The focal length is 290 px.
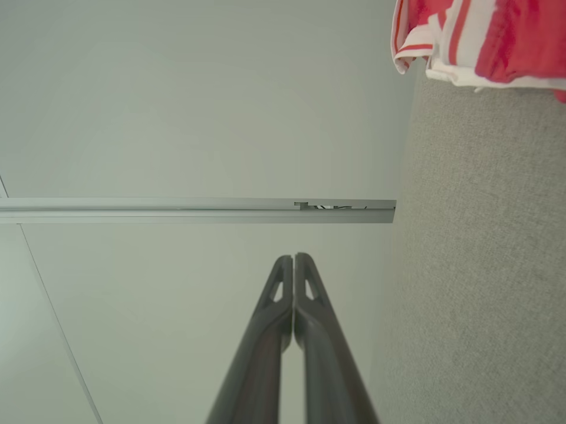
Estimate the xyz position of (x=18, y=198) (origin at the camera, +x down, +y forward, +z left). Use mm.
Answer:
(-35, 755, 697)

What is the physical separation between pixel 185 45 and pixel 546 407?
0.76 m

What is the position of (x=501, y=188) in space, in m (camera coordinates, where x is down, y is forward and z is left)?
(-0.015, 0.184, -0.141)

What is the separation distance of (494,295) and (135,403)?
48.65 inches

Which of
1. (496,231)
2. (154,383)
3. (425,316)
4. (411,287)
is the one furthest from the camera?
(154,383)

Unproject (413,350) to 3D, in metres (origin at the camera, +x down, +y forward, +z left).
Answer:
(0.148, 0.296, -0.139)

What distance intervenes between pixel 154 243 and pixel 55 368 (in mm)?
613

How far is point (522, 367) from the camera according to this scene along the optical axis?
15.4 cm

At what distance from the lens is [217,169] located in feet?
2.37

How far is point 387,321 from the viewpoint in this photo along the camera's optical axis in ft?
1.29

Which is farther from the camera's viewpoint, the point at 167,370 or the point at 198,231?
the point at 167,370

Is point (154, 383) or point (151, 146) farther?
point (154, 383)

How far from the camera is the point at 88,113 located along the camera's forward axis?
2.222 feet

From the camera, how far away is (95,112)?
0.68m

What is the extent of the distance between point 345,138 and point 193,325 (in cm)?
70.0

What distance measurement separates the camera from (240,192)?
0.74 meters

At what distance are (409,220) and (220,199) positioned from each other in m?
0.51

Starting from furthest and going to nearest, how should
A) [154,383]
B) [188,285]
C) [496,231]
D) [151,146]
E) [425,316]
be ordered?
[154,383] → [188,285] → [151,146] → [425,316] → [496,231]

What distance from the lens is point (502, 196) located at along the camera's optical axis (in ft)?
0.60

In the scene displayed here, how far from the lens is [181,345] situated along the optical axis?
0.90 meters

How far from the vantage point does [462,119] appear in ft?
0.77

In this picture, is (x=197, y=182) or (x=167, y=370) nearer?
(x=197, y=182)

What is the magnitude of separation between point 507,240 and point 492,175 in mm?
47
